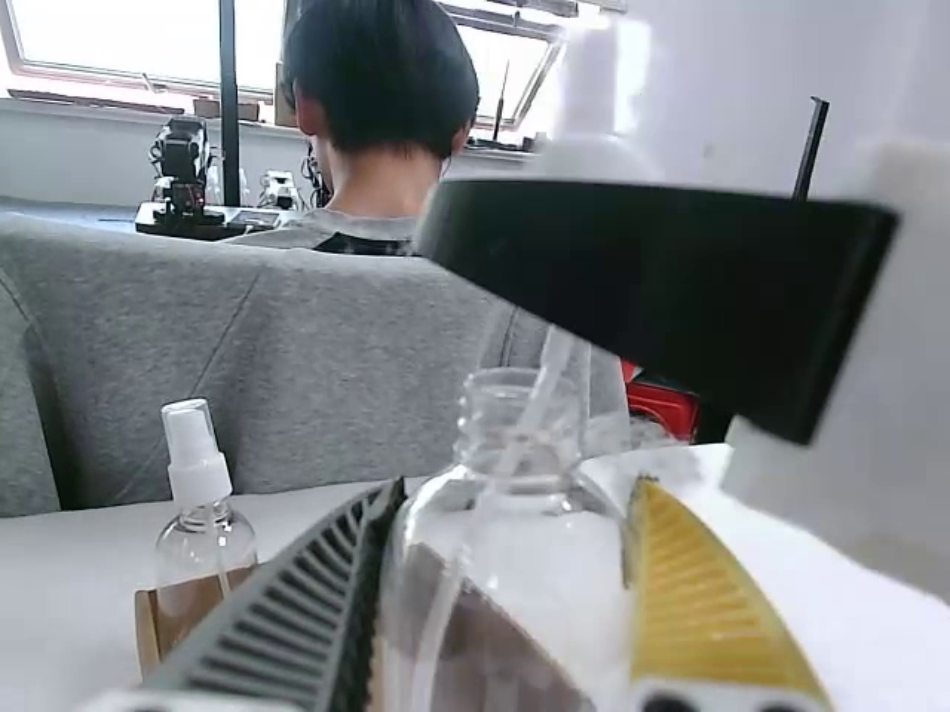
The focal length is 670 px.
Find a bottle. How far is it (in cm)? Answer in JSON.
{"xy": [532, 634], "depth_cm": 10.1}
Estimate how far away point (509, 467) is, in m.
0.110
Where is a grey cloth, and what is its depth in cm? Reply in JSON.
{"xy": [331, 362], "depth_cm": 48.3}
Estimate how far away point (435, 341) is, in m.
0.511
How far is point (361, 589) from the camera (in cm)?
9.7
